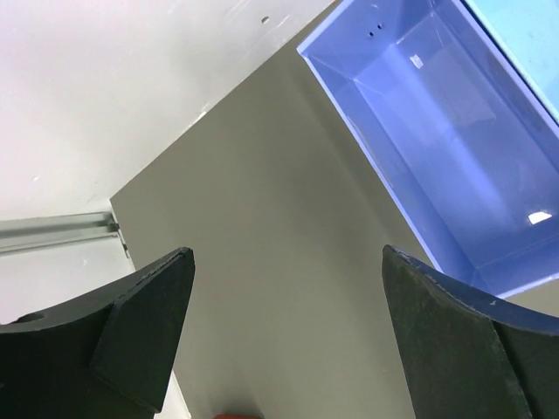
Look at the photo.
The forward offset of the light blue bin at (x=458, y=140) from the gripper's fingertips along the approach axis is 9.8 centimeters.
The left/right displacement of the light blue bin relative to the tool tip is 11.3 centimeters right.
